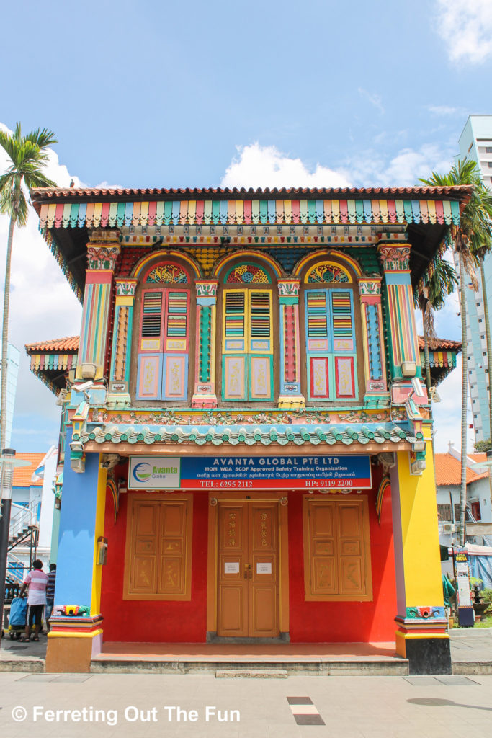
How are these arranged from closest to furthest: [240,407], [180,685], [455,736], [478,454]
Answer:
1. [455,736]
2. [180,685]
3. [240,407]
4. [478,454]

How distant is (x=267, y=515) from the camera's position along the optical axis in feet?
34.8

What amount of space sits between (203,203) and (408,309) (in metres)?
4.03

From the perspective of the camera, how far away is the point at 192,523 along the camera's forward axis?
10.4m

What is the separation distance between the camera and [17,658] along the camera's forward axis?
8.50 metres

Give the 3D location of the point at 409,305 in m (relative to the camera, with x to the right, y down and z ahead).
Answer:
(2.86, -1.11, 9.77)

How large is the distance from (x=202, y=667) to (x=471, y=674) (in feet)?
13.0

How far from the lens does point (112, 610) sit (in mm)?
10008

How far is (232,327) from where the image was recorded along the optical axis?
1011cm

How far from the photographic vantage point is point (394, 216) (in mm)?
9695

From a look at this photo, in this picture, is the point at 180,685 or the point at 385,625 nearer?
the point at 180,685

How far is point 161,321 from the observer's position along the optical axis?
10.1 m

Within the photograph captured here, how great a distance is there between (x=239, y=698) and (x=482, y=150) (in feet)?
192

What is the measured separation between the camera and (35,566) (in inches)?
429

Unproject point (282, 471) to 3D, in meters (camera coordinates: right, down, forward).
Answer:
(0.58, 1.66, 9.02)

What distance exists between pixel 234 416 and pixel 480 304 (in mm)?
51142

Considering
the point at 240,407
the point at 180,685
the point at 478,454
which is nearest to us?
the point at 180,685

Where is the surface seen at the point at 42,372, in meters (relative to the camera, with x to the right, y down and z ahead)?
(-5.19, 0.08, 14.23)

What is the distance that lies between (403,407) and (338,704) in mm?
4472

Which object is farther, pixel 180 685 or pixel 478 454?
pixel 478 454

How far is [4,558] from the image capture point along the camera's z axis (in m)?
8.10

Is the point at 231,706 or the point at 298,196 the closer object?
the point at 231,706

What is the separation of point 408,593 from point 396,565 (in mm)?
500
